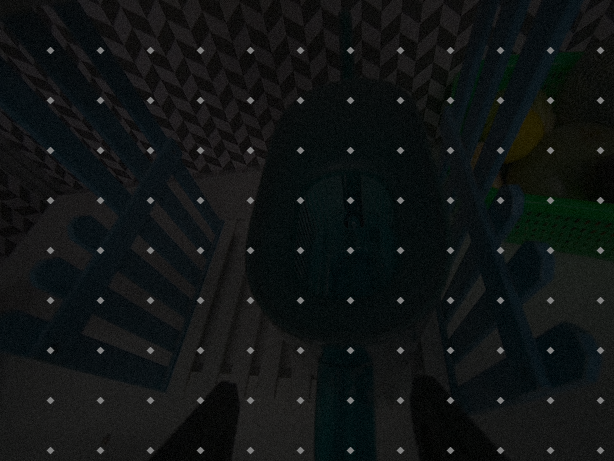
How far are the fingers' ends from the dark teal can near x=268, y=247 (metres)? Around 0.056 m, I'd say.
